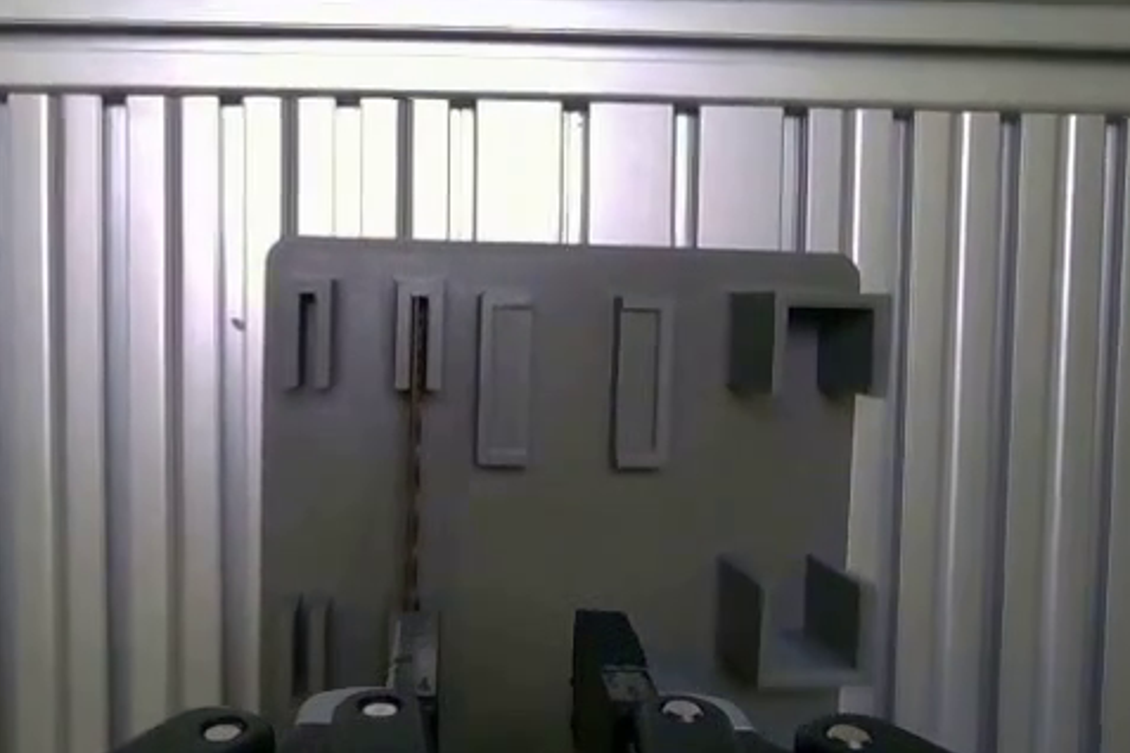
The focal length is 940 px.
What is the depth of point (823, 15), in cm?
32.7
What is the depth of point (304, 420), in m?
0.32
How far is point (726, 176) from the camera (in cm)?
32.9
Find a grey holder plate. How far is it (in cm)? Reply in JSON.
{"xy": [638, 441], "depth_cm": 31.7}
